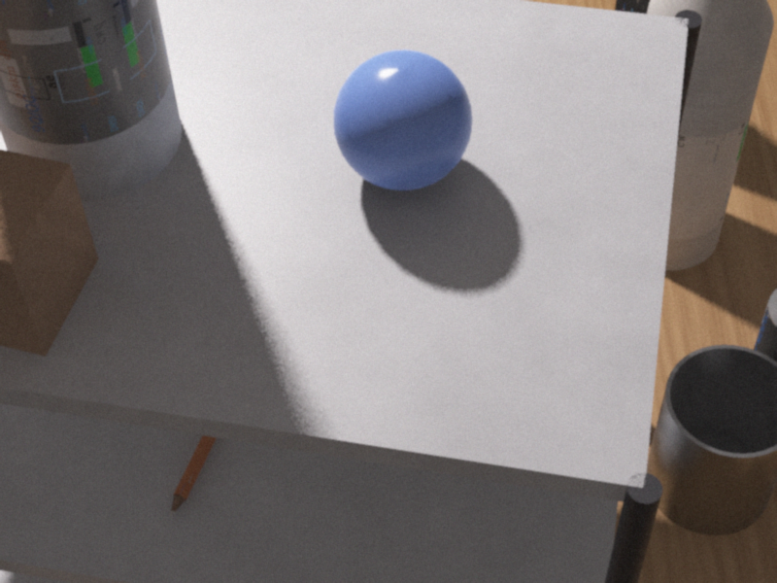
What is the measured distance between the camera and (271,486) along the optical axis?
0.787 m

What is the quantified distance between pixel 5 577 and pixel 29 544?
209mm

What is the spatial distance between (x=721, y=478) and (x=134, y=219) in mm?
456

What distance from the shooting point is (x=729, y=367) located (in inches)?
38.07

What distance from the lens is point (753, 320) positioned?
109.6 centimetres

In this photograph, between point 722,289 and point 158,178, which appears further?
point 722,289

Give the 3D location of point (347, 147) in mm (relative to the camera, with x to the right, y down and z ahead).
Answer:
(-19, -68, 644)

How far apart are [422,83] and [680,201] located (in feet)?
1.579

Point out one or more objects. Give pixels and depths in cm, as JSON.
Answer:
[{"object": "ball", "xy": [402, 120], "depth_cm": 62.6}]

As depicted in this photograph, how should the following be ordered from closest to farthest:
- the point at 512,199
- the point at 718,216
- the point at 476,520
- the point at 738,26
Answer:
1. the point at 512,199
2. the point at 476,520
3. the point at 738,26
4. the point at 718,216

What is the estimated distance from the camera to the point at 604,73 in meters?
0.724

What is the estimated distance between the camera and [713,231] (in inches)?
43.63

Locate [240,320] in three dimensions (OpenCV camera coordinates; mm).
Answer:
(-68, 13, 630)

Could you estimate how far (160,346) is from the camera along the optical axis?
2.041 feet

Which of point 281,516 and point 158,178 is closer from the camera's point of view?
point 158,178

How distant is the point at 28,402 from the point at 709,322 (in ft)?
2.086

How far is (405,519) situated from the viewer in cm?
77.2

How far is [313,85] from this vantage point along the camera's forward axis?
0.724 m
